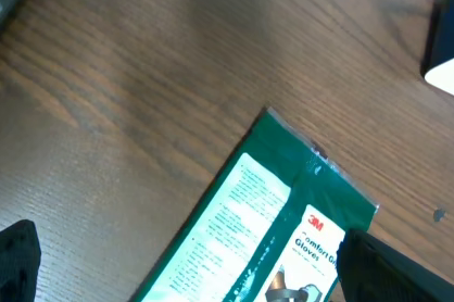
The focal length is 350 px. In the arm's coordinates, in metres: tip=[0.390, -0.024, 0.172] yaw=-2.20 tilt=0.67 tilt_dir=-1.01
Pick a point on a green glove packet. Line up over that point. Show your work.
Green glove packet: pixel (248, 262)
Going straight down, the gripper lands at: (122, 201)
Gap right in the picture ≈ 0.095 m
Gap up in the picture ≈ -0.044 m
Picture right, in the arm's axes = (cos(yaw), sin(yaw)) = (cos(-2.20), sin(-2.20)) = (-0.589, -0.808)
Picture up, in the arm's axes = (-sin(yaw), cos(yaw)) = (0.808, -0.589)
Move = gap right × picture right + gap up × picture up = 0.095 × (-0.589, -0.808) + (-0.044) × (0.808, -0.589) = (-0.092, -0.051) m
Target = tip + move = (0.390, -0.024) + (-0.092, -0.051) = (0.298, -0.075) m
Distance to move = √((-0.092)² + (-0.051)²) = 0.105 m
Already lined up (within 0.02 m)? 0.105 ≥ 0.02, so no
